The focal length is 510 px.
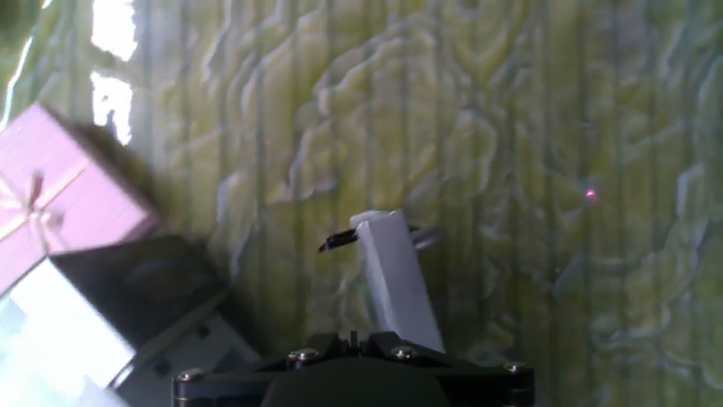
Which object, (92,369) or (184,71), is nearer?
(92,369)

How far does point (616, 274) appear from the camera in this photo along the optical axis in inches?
22.37

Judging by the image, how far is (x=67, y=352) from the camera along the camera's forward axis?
333mm

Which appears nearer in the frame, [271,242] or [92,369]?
[92,369]

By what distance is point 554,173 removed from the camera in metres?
0.57

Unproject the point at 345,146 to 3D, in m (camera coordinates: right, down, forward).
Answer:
(-0.022, -0.057, 0.557)

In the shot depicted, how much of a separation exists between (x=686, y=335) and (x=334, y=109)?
0.46 m

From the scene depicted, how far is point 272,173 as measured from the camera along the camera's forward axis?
55.2 centimetres

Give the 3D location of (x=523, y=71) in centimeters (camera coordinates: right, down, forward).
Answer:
(17.6, -14.1, 56.8)

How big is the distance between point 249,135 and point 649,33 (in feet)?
1.51

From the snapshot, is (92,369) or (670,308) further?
(670,308)

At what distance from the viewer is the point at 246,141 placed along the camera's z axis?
552 mm

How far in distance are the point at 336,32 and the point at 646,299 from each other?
45.2 centimetres

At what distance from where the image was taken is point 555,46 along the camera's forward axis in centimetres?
57.1

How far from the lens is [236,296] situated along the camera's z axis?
54.7 centimetres

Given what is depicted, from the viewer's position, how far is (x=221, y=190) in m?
0.55

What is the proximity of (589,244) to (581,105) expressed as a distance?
0.15 meters

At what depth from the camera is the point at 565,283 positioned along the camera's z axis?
0.56 m

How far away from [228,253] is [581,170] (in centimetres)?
39.7

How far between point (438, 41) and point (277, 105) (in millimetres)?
191

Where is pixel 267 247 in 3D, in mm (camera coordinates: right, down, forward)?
(-105, 52, 550)
